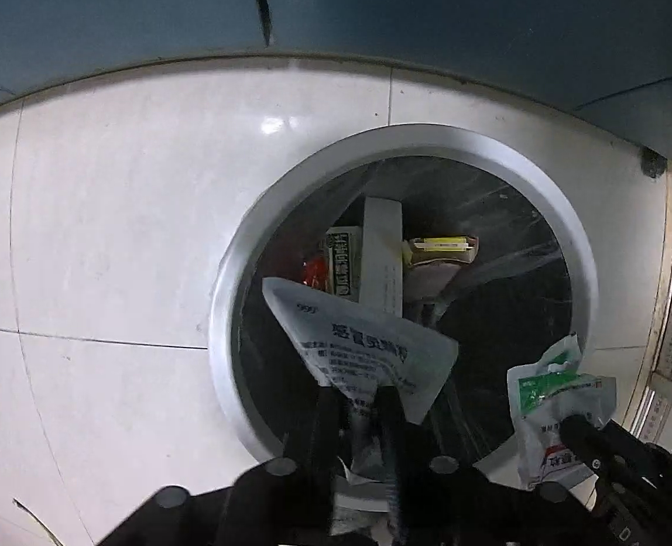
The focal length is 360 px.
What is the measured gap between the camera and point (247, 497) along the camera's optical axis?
69 millimetres

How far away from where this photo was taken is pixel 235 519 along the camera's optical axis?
6.1 centimetres

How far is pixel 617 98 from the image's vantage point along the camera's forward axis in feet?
0.89

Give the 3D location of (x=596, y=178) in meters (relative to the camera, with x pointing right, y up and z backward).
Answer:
(0.436, 0.171, -0.483)

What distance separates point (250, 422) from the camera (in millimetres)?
204

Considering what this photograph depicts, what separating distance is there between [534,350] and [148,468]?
0.61 meters

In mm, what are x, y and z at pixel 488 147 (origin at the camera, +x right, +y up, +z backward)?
(84, 72, -181)

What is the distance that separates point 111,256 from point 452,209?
45.0 centimetres

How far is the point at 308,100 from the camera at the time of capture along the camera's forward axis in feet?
1.44

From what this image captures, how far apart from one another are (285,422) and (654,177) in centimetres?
76.2

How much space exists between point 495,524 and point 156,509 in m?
0.08

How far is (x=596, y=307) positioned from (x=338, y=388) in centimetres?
18.9

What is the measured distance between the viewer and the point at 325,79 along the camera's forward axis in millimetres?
435

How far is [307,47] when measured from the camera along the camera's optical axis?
331 mm

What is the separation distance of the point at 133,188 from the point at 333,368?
44.8 cm

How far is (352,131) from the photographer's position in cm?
44.6

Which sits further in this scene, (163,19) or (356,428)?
(163,19)

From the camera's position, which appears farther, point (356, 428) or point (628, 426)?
point (628, 426)

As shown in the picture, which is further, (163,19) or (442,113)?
(442,113)

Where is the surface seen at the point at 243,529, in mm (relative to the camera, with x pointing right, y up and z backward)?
(-20, -51, -58)

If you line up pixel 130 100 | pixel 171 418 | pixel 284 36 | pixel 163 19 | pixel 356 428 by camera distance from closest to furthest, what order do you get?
1. pixel 356 428
2. pixel 163 19
3. pixel 284 36
4. pixel 130 100
5. pixel 171 418

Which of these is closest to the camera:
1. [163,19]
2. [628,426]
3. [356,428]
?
[356,428]

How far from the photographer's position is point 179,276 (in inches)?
18.07
